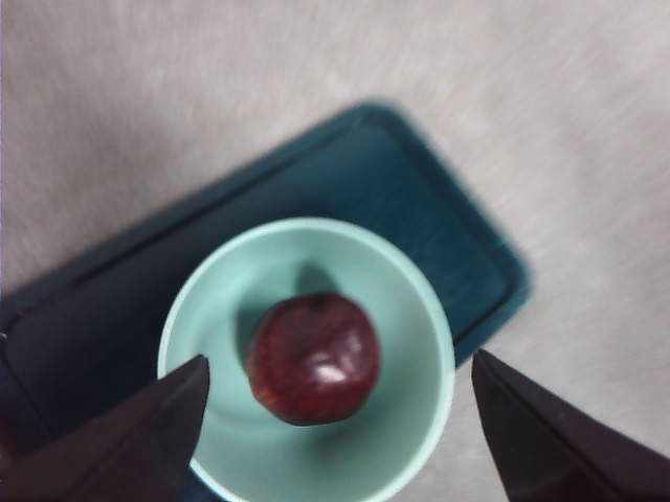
Measured from the fingertips, the plum is 87mm away.
